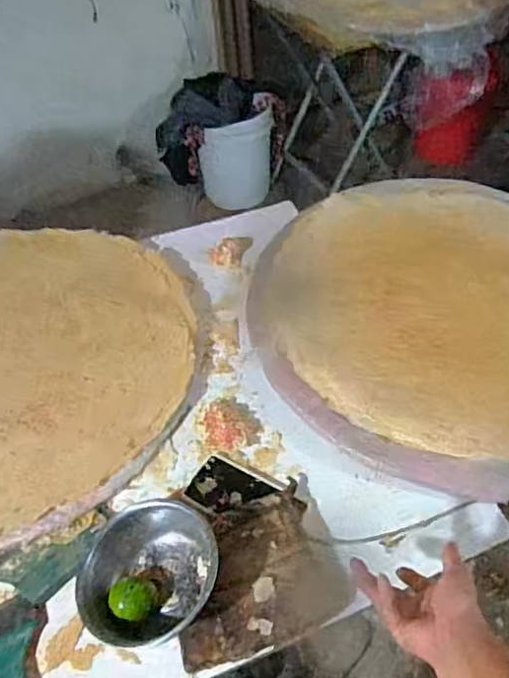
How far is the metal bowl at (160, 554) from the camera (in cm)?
68.4
